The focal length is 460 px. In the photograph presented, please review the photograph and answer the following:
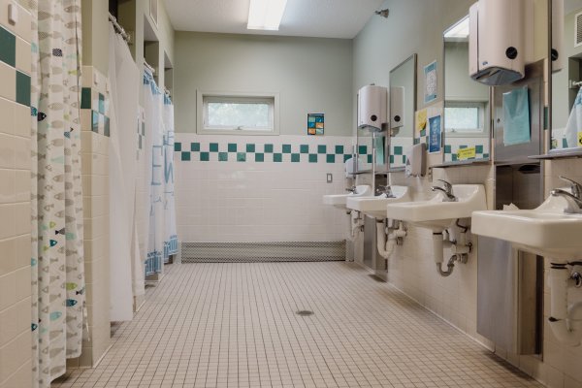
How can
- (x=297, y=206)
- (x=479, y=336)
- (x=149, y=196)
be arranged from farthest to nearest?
(x=297, y=206) → (x=149, y=196) → (x=479, y=336)

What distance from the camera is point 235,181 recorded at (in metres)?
5.24

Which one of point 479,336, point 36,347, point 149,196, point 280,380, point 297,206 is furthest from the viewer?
point 297,206

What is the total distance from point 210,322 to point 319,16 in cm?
325

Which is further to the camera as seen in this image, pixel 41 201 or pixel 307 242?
pixel 307 242

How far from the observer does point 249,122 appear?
5410 millimetres

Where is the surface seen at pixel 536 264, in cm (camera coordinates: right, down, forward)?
(113, 32, 212)

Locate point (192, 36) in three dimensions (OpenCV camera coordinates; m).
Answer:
(-1.11, -1.78, 5.19)

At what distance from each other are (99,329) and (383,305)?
199 cm

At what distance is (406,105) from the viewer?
3.68 m

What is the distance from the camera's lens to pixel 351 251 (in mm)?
5305

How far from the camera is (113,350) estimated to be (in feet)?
8.12

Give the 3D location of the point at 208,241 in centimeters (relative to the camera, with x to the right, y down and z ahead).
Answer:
(-94, 53, 522)

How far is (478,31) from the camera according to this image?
7.51 feet

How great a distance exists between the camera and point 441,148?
3.04 m

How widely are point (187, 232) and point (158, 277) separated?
108cm

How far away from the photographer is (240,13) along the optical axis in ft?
15.1

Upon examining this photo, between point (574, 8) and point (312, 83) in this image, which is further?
point (312, 83)

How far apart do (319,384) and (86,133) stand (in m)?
1.58

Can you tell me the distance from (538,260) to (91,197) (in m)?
2.10

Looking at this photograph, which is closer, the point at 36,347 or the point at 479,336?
the point at 36,347

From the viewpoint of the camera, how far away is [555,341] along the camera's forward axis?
79.2 inches

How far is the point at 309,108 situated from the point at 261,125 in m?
0.61
